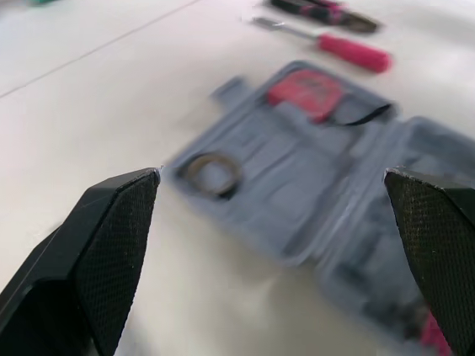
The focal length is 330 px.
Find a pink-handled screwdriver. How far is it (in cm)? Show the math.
Position in the image: (356, 53)
Edge pixels: (253, 17), (390, 65)
Span in pixels = √((390 - 253)² + (65 - 17)²) = 145 px
Real span ≈ 18.0 cm
Depth = focal length · real span / span in pixels = 330 · 18.0 / 145 = 41.0 cm
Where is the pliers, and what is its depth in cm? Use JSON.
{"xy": [295, 0], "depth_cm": 45.8}
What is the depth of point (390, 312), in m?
0.206
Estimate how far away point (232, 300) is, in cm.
20.9
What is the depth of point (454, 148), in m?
0.291
